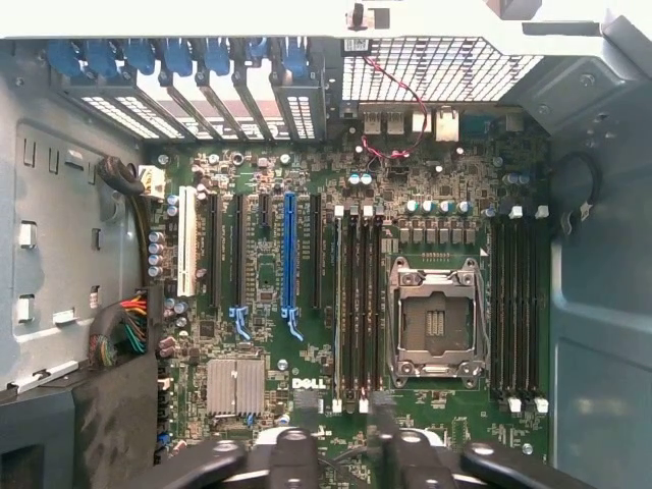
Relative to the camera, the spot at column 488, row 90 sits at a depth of 27.2 cm.
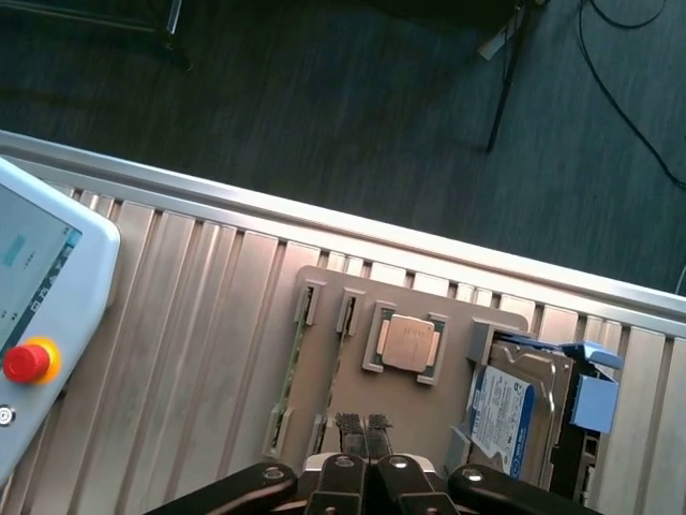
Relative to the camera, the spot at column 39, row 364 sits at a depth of 32.1 cm.
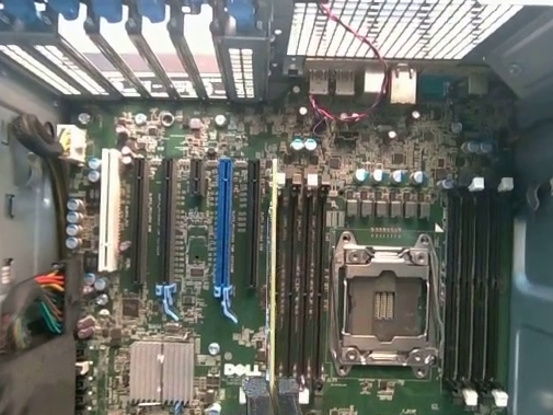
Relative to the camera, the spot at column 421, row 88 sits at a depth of 31.8 cm.
